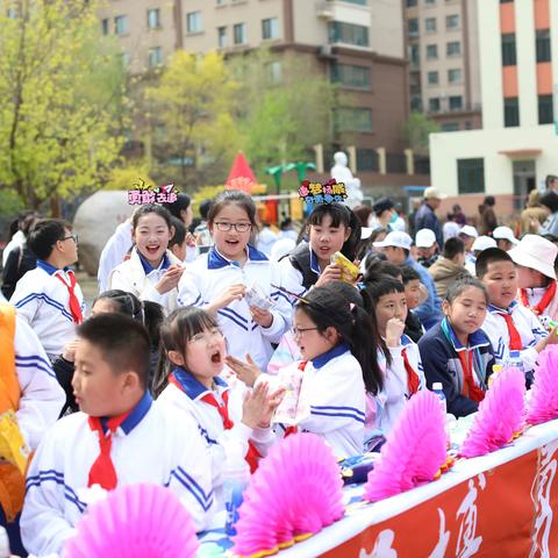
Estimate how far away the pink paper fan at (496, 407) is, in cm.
418.0
